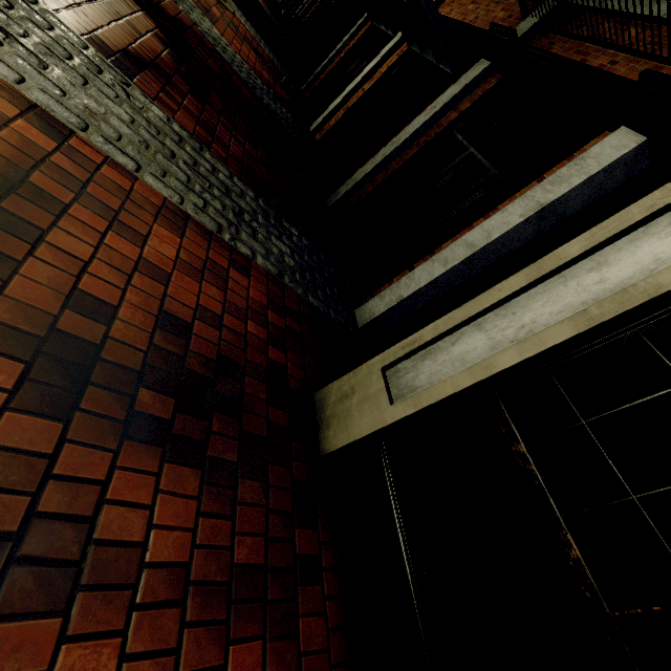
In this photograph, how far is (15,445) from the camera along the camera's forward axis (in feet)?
3.75

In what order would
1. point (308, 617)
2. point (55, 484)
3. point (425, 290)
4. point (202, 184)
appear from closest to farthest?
point (55, 484) → point (308, 617) → point (202, 184) → point (425, 290)

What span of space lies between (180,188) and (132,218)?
0.70 m

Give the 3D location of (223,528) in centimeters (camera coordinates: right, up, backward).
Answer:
(-51, -89, -154)

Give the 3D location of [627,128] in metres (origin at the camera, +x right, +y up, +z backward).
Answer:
(2.56, 1.82, -2.94)

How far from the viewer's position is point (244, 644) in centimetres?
137

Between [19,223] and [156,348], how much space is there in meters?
0.82

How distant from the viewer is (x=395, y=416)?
2.06 meters

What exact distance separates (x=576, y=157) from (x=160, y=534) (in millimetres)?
4479

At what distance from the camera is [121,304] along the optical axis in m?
1.74

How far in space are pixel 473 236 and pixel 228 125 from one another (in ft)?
10.9

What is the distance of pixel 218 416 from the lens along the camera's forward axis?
1841 mm

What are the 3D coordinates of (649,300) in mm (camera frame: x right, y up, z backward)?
(1389, 155, -1484)

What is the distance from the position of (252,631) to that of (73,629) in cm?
69

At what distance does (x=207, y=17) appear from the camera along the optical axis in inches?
253

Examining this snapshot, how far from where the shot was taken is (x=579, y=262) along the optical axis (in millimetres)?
1814

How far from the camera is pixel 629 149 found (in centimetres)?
284

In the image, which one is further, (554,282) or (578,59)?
(578,59)

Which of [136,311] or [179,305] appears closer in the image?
[136,311]

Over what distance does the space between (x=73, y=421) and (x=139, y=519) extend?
1.51ft

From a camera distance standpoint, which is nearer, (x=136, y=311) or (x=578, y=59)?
(x=136, y=311)

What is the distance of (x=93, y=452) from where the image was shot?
1.31 m

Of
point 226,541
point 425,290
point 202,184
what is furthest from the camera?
point 425,290
